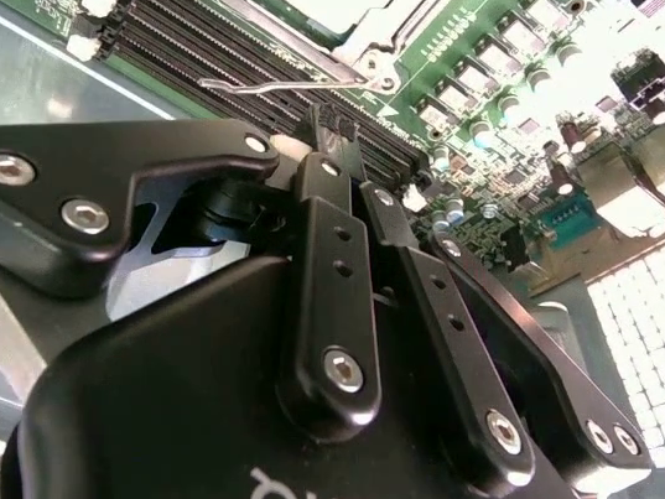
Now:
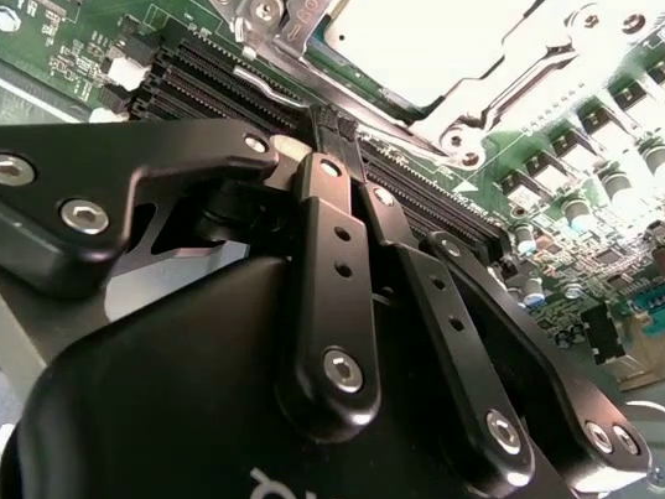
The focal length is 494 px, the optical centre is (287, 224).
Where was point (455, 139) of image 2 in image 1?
[370, 63]
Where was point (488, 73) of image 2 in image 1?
[390, 3]
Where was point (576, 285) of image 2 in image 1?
[492, 206]
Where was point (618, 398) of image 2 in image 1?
[530, 303]
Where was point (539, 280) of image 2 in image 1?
[460, 201]
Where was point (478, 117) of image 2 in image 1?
[388, 43]
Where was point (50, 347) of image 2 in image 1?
on the gripper
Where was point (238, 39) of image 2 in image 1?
out of view
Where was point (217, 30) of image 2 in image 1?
out of view
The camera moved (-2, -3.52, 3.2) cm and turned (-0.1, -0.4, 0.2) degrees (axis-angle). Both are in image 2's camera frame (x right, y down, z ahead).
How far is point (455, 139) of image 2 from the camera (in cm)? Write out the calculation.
Match in image 1: (370, 63)
Lens distortion: small
Without the rotation = (370, 63) rotated by (0.1, 0.4, -0.2) degrees = (373, 62)
Disparity in x = 373 - 455 = -82 px
Pixels from centre = 373 - 287 = 86 px
Depth = (focal length * move right - pixels from centre * move ahead) / disparity = (494 * (-2) - 86 * 3.2) / (-82) = (-988 - 275.2) / (-82) = -1263.2 / (-82) = 15.4 cm
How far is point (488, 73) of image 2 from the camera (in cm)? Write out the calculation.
Match in image 1: (390, 3)
Lens distortion: small
Without the rotation = (390, 3) rotated by (0.1, 0.4, -0.2) degrees = (393, 1)
Disparity in x = 393 - 488 = -95 px
Pixels from centre = 393 - 287 = 106 px
Depth = (focal length * move right - pixels from centre * move ahead) / disparity = (494 * (-2) - 106 * 3.2) / (-95) = (-988 - 339.2) / (-95) = -1327.2 / (-95) = 14.0 cm
